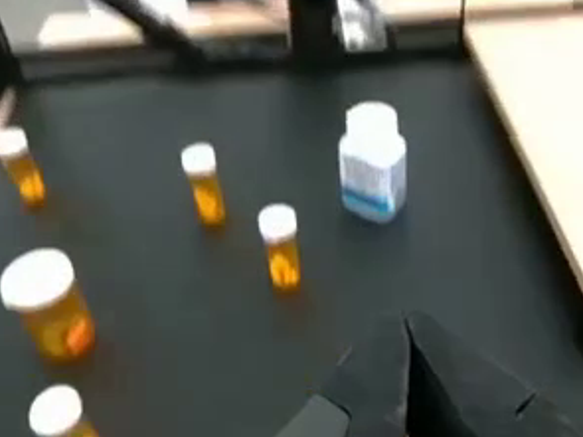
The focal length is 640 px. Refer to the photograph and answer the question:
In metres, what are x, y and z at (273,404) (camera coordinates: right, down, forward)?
(-0.011, 0.120, 0.414)

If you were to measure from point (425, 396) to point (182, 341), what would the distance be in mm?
394

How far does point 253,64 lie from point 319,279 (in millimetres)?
329

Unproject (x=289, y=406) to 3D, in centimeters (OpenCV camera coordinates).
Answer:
(-0.1, 12.1, 41.1)

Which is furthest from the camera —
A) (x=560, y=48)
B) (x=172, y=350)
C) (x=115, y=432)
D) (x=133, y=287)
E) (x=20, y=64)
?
(x=20, y=64)

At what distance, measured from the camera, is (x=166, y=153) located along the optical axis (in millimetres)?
628

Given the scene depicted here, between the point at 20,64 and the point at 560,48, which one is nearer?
the point at 560,48

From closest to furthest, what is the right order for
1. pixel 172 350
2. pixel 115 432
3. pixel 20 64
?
pixel 115 432
pixel 172 350
pixel 20 64

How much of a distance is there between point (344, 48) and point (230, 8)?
8.45 inches

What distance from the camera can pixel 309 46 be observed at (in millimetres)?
711

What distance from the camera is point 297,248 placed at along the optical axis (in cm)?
51.5

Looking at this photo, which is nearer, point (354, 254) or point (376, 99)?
point (354, 254)

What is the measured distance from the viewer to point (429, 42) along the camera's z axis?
0.71 meters

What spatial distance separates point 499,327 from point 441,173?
17.4 cm

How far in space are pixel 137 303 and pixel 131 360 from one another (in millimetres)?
52

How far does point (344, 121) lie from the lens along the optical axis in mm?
641

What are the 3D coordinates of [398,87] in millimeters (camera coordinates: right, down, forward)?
(115, -139, 679)

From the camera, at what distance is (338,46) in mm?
711

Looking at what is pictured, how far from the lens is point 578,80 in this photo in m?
0.58

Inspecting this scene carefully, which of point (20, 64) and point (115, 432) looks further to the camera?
point (20, 64)

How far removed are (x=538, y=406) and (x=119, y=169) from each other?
1.911ft

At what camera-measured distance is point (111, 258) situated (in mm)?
528

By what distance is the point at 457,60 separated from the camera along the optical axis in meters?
0.71
